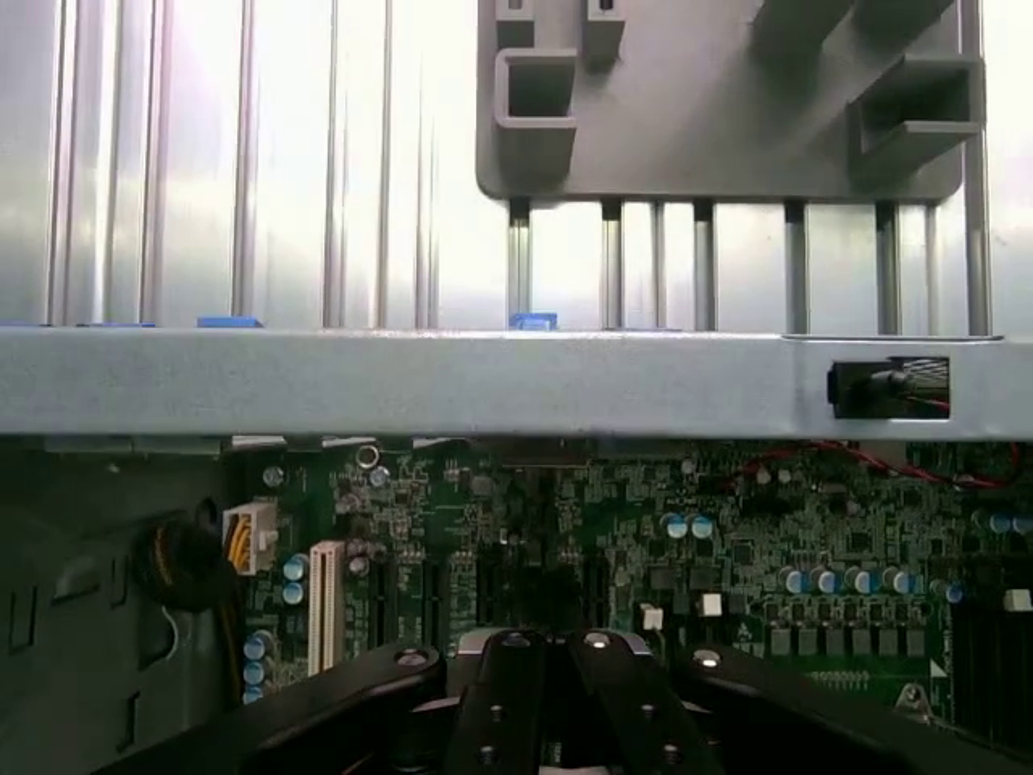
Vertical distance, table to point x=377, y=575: 21 millimetres
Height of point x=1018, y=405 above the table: 170 millimetres
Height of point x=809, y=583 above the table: 22 millimetres
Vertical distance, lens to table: 270 millimetres
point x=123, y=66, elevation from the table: 0 millimetres
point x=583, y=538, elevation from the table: 20 millimetres
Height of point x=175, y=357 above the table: 171 millimetres
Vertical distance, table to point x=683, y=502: 20 millimetres
